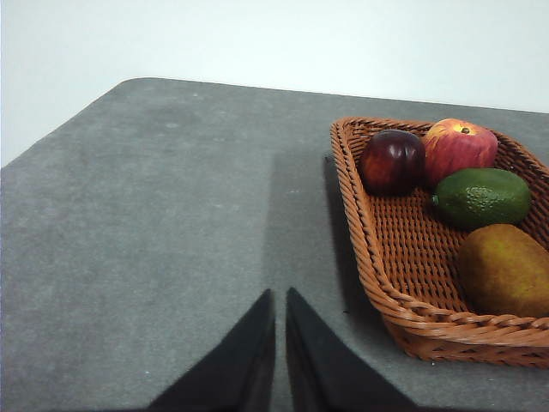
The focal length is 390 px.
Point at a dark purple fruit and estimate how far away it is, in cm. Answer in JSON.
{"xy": [392, 160], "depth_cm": 36.2}
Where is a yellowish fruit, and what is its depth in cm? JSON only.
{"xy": [506, 270], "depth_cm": 24.7}
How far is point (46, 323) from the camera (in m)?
0.245
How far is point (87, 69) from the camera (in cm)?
68.7
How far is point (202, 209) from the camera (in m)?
0.365
